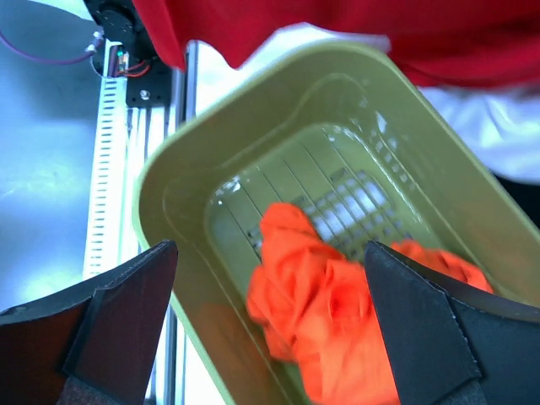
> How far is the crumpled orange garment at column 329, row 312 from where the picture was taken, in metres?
0.31m
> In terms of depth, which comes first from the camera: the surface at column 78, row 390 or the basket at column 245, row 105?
the surface at column 78, row 390
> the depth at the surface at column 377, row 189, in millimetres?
417mm
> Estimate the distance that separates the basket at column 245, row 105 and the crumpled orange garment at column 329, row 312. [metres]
0.21m
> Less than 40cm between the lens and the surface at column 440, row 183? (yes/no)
yes
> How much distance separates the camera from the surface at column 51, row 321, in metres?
0.07m
